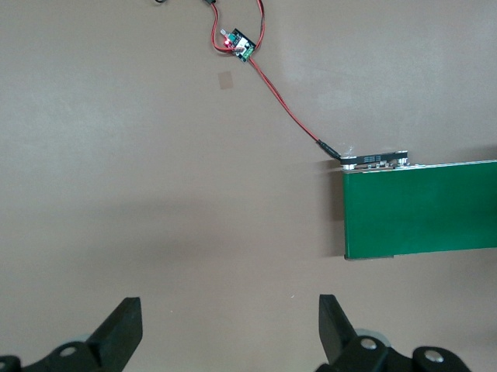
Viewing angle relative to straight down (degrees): 9 deg
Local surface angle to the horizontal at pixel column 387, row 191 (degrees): 2 deg
